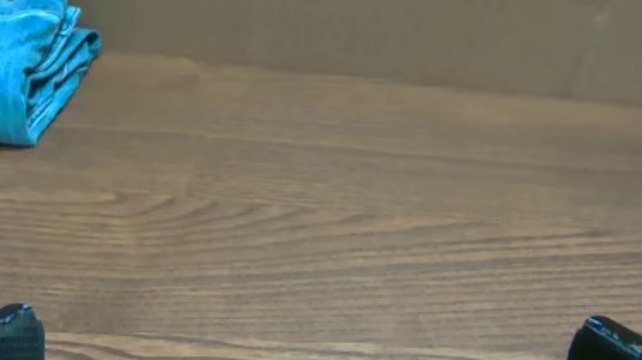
- the surface at 91,174 depth estimate (centimeters): 40.2
- camera-to-surface at 112,81 distance (centimeters): 52.4
- lens-to-surface at 48,297 distance (centimeters): 30.5
- spatial distance the surface at 251,67 to the surface at 481,302 (centimeters): 36.0
- sensor-to-surface at 545,201 distance (centimeters): 46.3
- the surface at 545,201 / the surface at 14,280 distance (centimeters): 38.8
